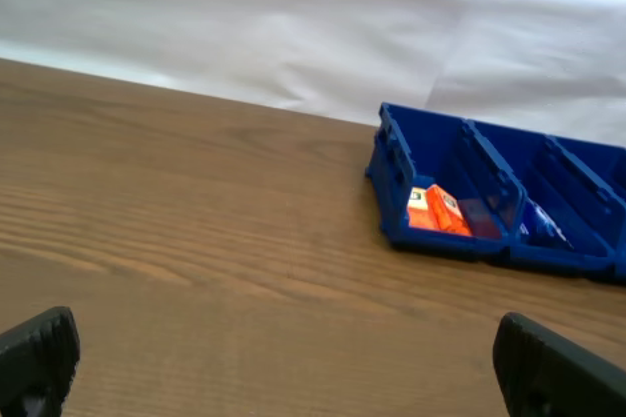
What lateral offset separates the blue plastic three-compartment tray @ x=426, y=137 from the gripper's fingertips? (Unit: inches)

right 6

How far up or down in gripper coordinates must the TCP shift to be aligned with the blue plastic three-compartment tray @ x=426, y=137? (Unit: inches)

down 4

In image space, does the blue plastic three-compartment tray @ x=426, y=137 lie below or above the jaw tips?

above

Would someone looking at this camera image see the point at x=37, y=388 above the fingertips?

no

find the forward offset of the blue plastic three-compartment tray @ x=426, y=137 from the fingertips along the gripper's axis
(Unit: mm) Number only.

402

